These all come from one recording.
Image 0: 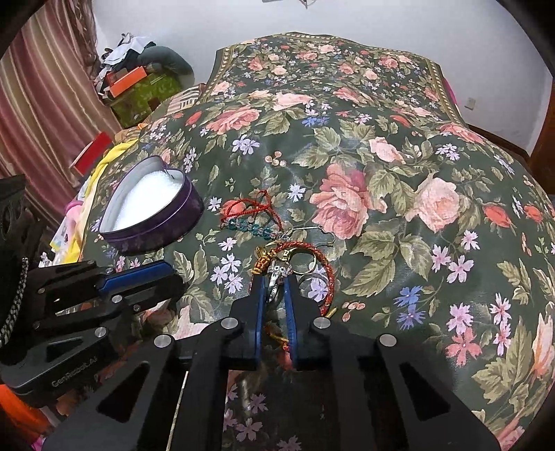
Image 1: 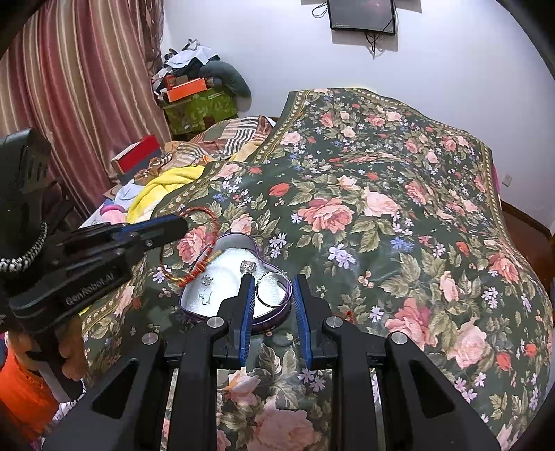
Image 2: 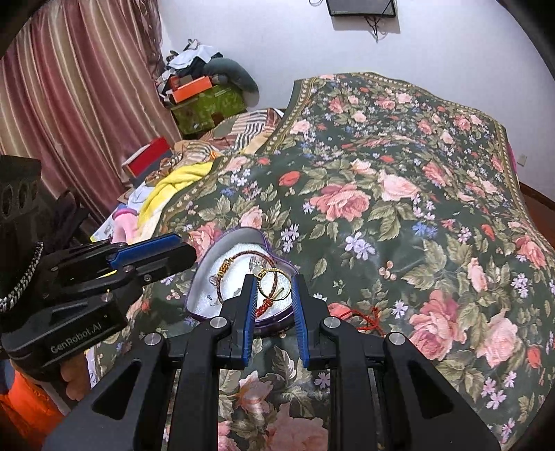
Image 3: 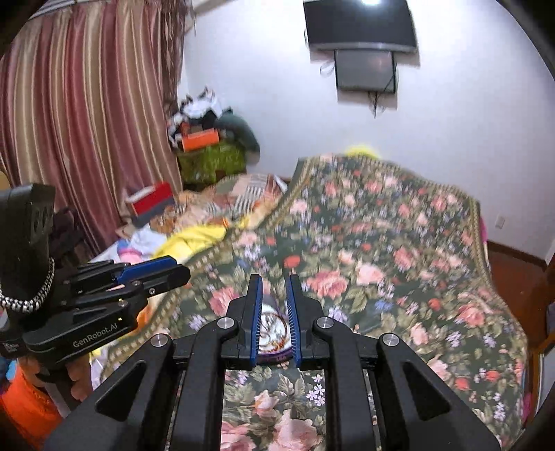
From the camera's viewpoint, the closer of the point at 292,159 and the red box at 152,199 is the red box at 152,199.
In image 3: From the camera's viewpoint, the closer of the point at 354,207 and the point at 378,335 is the point at 378,335.
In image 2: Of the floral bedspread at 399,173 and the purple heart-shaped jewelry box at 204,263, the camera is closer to the purple heart-shaped jewelry box.
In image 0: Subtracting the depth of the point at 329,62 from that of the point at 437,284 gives -378 mm.
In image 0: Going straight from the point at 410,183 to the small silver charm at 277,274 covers 118 mm.
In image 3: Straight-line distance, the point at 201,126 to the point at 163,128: 447 mm.
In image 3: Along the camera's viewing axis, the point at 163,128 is 1587 mm out.
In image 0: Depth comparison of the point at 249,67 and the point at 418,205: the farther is the point at 249,67.
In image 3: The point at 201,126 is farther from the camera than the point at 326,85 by 237 mm.
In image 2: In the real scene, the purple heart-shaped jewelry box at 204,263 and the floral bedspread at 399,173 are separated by 255 mm, point to point.
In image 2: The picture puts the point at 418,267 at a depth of 153 mm.
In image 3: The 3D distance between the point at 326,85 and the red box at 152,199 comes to 1380 mm.
